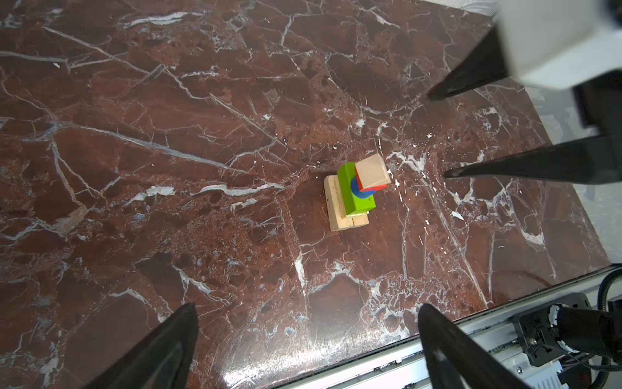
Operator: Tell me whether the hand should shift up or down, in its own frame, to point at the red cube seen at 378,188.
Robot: Down.
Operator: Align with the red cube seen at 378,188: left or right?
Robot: Right.
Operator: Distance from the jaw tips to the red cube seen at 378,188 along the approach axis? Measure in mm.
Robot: 169 mm.
